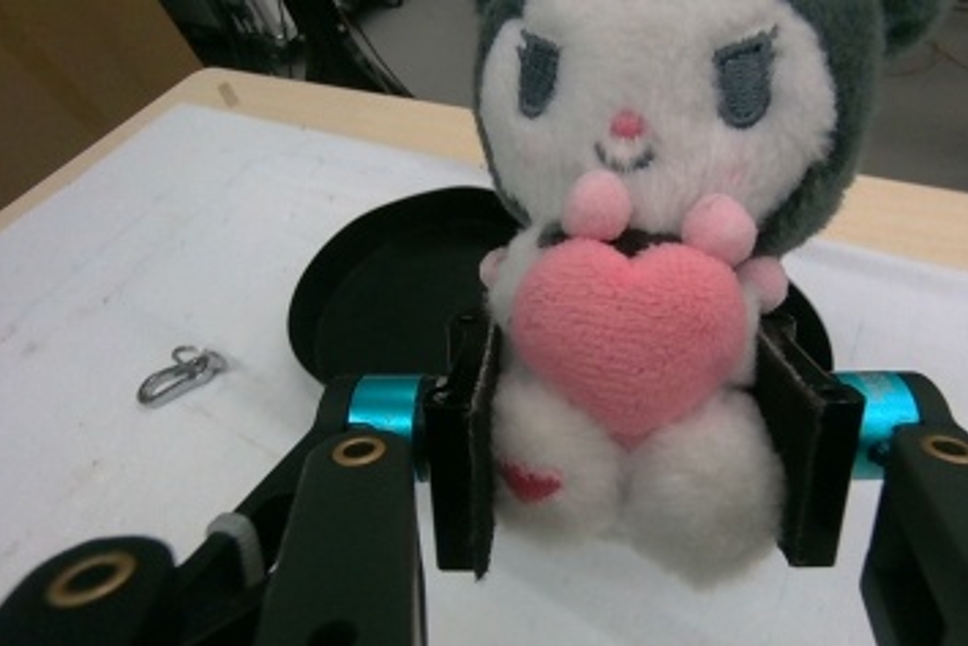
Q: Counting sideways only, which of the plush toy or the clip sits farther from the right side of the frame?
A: The clip.
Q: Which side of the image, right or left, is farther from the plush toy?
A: Left.
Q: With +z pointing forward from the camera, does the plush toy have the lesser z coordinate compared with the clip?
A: Yes.
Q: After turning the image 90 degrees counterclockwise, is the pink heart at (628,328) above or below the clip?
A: Above.
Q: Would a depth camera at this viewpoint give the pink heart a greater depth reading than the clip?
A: No.
